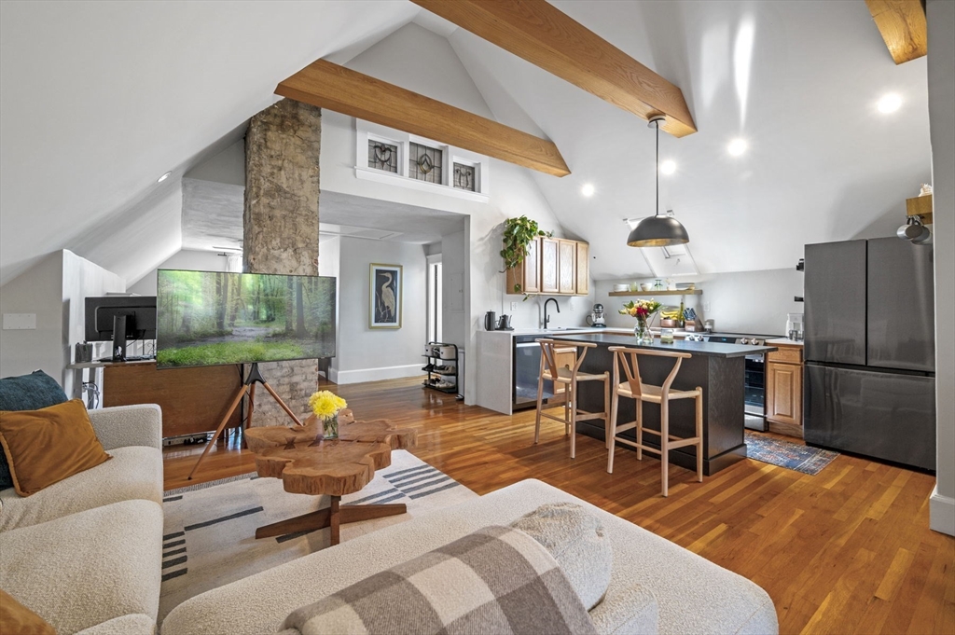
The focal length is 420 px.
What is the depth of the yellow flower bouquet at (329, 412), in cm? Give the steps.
Edge pixels: (326, 390), (326, 439)
True size: about 26.3 cm
Apparent size = 439 - 390 = 49 px
Distance = focal length * true size / apparent size = 420 * 26.3 / 49 = 225.4 cm
